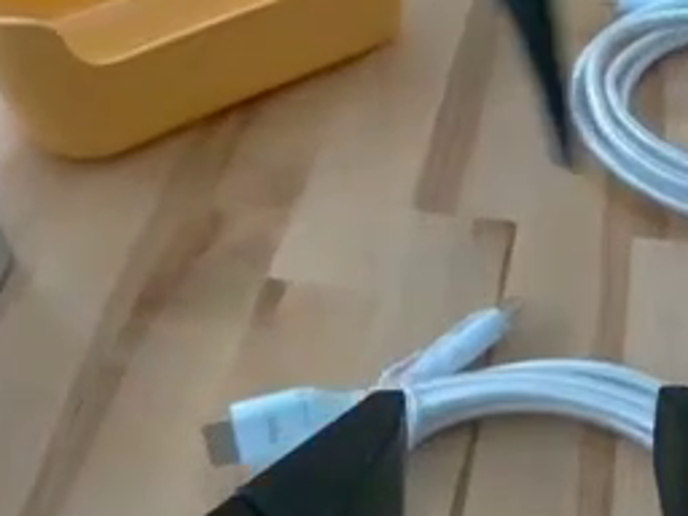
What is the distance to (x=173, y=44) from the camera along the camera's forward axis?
1.150ft

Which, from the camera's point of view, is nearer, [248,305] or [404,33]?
[248,305]

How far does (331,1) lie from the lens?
0.376 metres

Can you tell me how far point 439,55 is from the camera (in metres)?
0.413

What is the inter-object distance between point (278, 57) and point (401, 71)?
5.9 centimetres

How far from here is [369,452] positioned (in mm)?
85

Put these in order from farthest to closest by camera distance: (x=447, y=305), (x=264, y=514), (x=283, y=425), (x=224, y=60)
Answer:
(x=224, y=60), (x=447, y=305), (x=283, y=425), (x=264, y=514)

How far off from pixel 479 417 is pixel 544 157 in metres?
0.130

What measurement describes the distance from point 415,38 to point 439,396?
0.720ft

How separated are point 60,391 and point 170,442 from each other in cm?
4.6

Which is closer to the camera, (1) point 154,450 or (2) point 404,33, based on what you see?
(1) point 154,450

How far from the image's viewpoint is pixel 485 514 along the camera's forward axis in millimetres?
254

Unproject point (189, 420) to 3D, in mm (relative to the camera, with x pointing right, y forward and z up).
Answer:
(-49, 290, -53)

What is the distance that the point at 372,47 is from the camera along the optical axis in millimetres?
411

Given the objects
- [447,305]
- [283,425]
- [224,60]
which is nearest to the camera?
[283,425]

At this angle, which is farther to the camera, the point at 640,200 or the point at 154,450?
the point at 640,200

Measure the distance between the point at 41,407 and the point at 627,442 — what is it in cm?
19.1

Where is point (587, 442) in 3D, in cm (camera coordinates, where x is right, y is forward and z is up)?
(7.6, 26.5, -5.8)

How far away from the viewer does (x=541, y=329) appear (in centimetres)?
29.8

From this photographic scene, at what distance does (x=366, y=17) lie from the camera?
1.295 ft

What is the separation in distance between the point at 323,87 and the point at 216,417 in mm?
177

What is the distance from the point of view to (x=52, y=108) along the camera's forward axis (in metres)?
0.355

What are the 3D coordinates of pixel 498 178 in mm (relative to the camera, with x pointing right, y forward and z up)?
(64, 352, 32)
